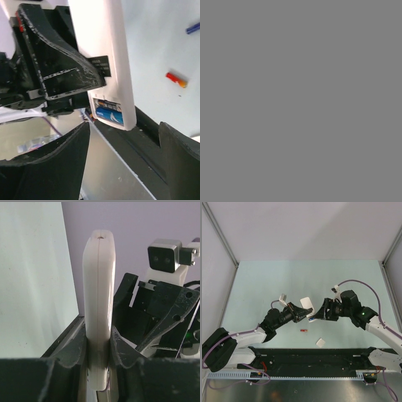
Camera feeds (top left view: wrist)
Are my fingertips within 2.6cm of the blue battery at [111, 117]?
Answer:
Yes
